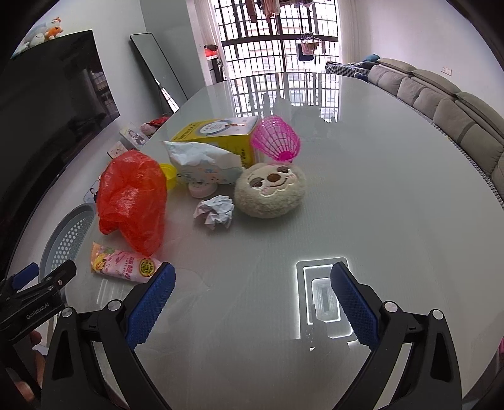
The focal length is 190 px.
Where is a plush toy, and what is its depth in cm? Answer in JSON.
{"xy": [266, 191], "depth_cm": 18.1}
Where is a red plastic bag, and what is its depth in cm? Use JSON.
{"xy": [132, 192], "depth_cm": 13.5}
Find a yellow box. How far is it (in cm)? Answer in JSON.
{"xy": [230, 134], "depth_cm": 21.7}
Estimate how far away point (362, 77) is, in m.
1.911
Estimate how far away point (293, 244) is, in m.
0.187
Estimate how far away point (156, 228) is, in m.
0.170
